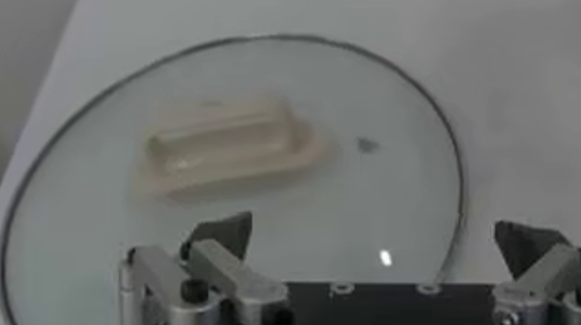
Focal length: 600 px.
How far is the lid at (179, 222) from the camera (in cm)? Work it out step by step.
True size: about 27.9 cm
Edges: (2, 302), (437, 108)
Size in pixels = sqrt((437 - 2)^2 + (302 - 108)^2) = 476 px
Distance = focal length * true size / size in pixels = 600 * 27.9 / 476 = 35.2 cm
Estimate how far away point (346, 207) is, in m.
0.349
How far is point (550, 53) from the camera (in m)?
0.433
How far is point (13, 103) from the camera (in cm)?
66.5
